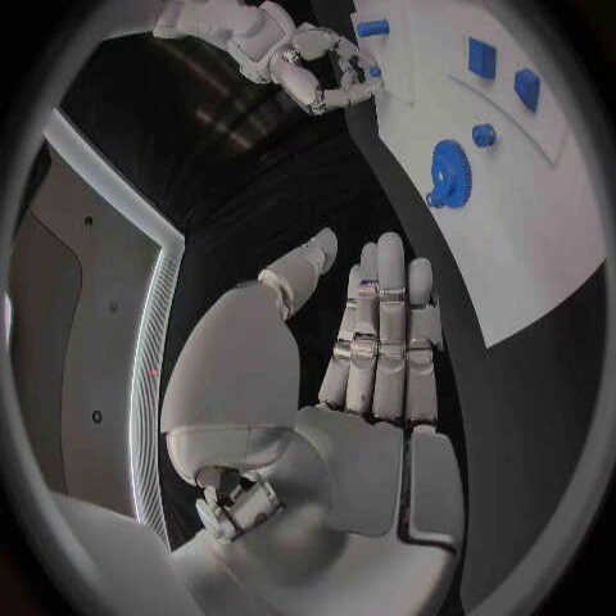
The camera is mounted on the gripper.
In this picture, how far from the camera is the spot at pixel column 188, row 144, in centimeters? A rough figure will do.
88 centimeters.

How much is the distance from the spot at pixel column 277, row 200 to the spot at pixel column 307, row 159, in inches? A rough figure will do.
13 inches.

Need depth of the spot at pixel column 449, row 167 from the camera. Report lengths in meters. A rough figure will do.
0.11 meters.

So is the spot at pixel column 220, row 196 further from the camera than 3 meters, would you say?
No.

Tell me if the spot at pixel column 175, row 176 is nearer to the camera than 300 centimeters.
Yes.

